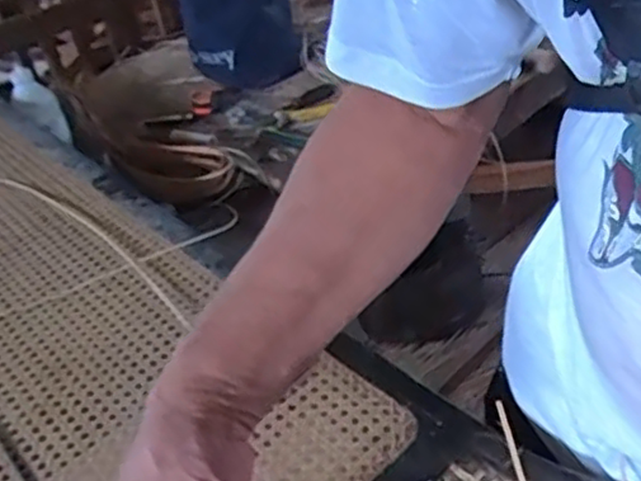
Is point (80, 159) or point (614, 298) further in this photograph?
point (80, 159)

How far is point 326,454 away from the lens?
23.63 inches

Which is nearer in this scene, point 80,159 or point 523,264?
point 523,264

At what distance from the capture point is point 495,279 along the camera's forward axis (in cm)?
164.4

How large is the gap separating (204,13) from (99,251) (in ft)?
2.072

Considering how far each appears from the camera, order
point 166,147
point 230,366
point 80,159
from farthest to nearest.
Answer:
1. point 166,147
2. point 80,159
3. point 230,366

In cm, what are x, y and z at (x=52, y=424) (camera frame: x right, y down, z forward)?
(-23.2, 15.9, 66.4)

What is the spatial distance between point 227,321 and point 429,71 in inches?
6.42

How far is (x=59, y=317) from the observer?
76.8 centimetres

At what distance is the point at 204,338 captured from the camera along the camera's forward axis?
37.1cm

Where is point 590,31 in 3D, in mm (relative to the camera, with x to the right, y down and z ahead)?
(94, -73, 251)

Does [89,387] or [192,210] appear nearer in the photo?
[89,387]

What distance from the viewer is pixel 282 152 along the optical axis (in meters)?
1.127

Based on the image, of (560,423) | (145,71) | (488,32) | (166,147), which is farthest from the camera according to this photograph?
(145,71)

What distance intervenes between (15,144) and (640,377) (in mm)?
946

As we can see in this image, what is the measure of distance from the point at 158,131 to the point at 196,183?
242 millimetres

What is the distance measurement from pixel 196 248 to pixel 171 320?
0.336 feet

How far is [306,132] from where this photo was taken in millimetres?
1184

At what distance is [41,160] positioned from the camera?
0.995 meters

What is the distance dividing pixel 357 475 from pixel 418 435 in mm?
61

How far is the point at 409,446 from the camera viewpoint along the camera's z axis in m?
0.602

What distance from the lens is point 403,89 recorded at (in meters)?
0.388

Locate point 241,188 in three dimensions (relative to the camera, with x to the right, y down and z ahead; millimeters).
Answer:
(-108, -72, 1022)
